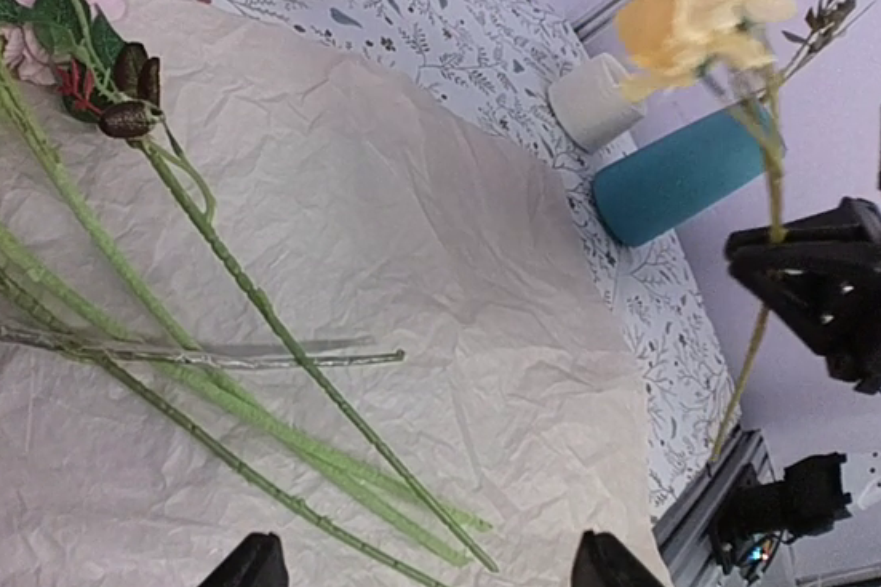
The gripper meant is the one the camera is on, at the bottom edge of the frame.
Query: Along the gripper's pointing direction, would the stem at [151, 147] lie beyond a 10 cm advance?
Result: Yes
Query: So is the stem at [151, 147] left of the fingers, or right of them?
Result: Left
